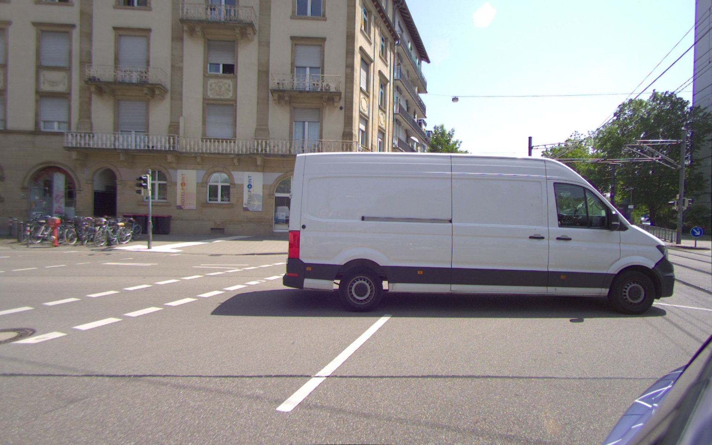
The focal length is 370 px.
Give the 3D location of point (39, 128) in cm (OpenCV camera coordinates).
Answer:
(-1787, -497, 2110)

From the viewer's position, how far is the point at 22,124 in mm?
20956

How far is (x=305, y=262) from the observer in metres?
5.85

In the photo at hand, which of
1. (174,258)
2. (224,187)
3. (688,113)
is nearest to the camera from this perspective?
(174,258)

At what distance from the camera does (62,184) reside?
21.4 meters

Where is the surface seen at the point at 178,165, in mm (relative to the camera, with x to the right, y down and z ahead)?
(-10013, -2963, 21322)

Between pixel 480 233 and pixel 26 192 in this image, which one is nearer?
pixel 480 233

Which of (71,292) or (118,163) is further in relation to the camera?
(118,163)

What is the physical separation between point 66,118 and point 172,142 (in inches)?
247

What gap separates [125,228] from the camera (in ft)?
55.4

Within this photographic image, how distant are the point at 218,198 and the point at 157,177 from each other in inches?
284

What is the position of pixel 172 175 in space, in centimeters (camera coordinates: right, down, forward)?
(-1033, -240, 2129)

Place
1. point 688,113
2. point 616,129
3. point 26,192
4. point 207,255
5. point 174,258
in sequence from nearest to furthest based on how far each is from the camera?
point 174,258
point 207,255
point 26,192
point 688,113
point 616,129

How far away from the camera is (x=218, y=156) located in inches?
827

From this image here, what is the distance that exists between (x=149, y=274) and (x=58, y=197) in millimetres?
17186

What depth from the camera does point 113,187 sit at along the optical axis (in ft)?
75.7

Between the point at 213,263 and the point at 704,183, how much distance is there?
72318 mm

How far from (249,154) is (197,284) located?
14.2 meters

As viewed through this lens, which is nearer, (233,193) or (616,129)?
(233,193)

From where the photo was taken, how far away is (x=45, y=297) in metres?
6.70

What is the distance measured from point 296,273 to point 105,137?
821 inches

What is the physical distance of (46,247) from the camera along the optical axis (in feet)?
50.5

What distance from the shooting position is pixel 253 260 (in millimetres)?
13048
